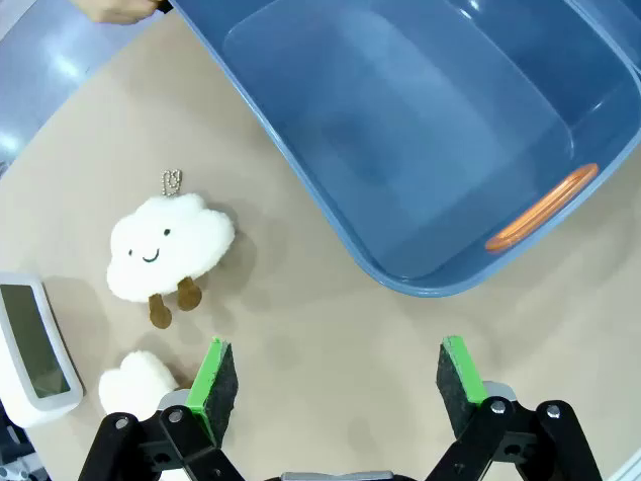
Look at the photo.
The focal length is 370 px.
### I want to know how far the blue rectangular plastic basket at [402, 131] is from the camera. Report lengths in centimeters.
The depth is 24.9cm.

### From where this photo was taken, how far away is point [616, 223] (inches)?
About 8.7in from the camera.

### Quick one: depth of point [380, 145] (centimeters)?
Maybe 25.0cm.

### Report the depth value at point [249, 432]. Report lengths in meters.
Depth: 0.241m.

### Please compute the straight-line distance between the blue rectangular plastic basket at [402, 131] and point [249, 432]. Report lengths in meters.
Around 0.246m.

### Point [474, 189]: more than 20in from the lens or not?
no

